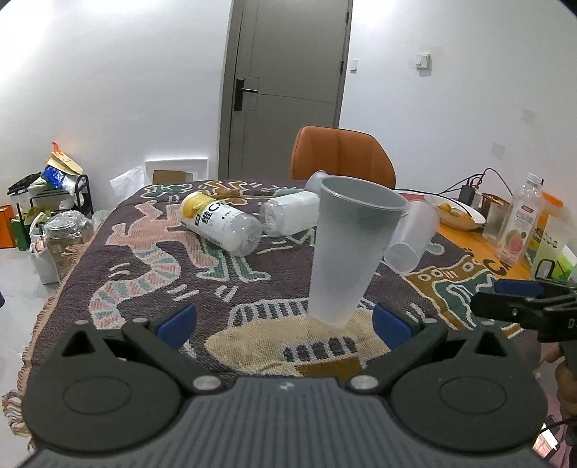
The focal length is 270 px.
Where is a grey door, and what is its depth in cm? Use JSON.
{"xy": [285, 72], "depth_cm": 159.7}
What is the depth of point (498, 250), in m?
0.492
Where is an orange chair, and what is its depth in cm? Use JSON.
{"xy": [339, 155], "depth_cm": 103.0}
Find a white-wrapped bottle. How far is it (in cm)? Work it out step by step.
Pixel: (289, 212)
Opposite edges: (286, 195), (295, 234)
Apparent span = √((295 - 286)² + (234 - 195)²) = 40 px
True span ≈ 6.6 cm
Depth = focal length · true span / apparent span = 270 · 6.6 / 40 = 44.5 cm
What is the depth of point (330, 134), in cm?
100.3
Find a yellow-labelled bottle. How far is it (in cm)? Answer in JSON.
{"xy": [220, 223], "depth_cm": 36.1}
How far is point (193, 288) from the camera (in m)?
0.308
